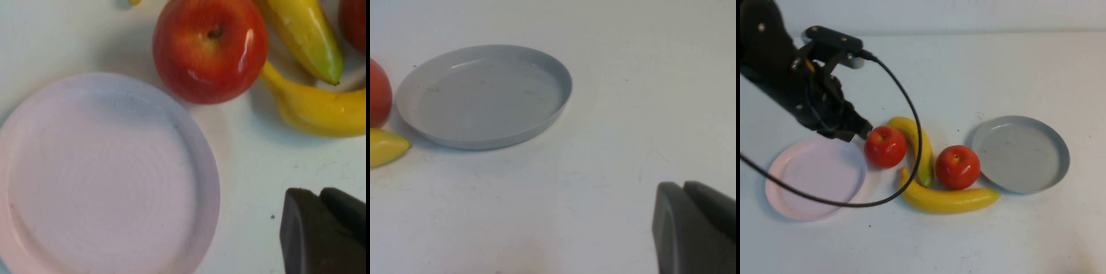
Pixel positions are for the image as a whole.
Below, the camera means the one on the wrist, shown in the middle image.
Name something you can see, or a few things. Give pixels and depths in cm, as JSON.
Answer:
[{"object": "grey plate", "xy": [546, 111], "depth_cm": 35.9}]

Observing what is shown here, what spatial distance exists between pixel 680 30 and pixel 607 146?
28.5cm

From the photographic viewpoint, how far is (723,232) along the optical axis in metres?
0.083

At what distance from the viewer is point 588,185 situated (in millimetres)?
287

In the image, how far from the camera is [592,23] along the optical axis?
0.524m

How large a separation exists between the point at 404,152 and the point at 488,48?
18.3cm

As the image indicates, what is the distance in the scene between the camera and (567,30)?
0.508 meters

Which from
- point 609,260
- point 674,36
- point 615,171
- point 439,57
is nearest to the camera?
point 609,260

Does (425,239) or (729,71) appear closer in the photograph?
(425,239)

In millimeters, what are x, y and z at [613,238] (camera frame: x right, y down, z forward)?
(47, 71, 251)

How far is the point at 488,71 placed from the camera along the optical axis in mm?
419

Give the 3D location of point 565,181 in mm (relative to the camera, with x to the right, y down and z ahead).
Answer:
(15, 35, 291)

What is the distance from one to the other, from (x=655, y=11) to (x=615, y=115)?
11.35 inches

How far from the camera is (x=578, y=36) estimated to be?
49.2 centimetres

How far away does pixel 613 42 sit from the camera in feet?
1.574

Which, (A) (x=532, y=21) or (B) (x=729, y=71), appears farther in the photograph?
(A) (x=532, y=21)

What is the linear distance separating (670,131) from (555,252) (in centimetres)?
17.3

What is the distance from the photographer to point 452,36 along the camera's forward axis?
49.3 cm
